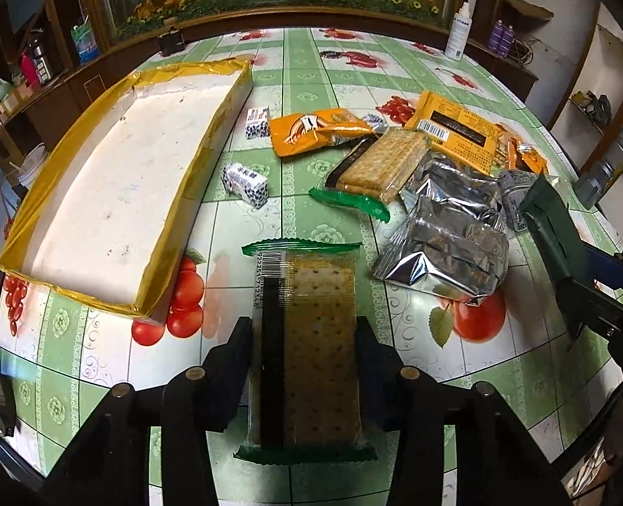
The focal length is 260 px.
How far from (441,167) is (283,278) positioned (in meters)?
0.152

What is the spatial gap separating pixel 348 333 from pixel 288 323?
2.6cm

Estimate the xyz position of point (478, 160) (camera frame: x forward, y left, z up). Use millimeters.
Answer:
(195, -154, 85)

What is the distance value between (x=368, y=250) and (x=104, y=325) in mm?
183

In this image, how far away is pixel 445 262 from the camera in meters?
0.136

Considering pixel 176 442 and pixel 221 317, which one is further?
pixel 221 317

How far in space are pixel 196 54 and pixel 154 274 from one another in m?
0.499

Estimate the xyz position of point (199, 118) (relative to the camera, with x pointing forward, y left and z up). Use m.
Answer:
(0.234, 0.118, 0.143)

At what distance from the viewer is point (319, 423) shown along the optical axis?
0.090 m

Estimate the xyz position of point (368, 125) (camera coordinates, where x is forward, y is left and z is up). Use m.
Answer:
(0.196, -0.048, 0.105)

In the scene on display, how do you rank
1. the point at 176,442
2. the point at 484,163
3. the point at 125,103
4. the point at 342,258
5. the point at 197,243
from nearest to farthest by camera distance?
1. the point at 176,442
2. the point at 342,258
3. the point at 197,243
4. the point at 484,163
5. the point at 125,103

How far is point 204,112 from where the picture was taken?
9.42 inches

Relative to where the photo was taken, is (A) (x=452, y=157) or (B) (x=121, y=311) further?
(A) (x=452, y=157)

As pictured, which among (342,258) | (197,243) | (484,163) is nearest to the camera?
(342,258)

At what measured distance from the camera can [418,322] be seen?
0.142 metres

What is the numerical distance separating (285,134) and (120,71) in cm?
140.4

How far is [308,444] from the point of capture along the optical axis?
0.085m

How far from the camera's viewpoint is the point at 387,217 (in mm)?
145

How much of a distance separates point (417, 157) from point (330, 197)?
0.256 ft

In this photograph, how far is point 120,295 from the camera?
0.139 metres

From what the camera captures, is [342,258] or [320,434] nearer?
[320,434]

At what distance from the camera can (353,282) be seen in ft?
0.393

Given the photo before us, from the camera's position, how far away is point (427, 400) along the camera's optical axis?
63mm
